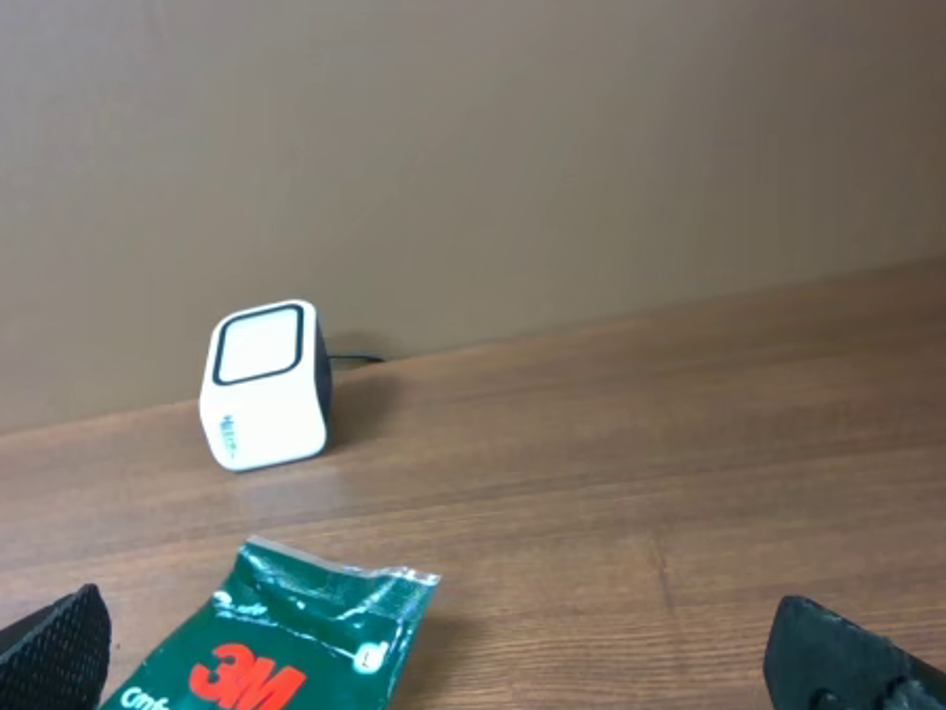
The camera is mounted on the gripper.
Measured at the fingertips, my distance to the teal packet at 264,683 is 9.9in.
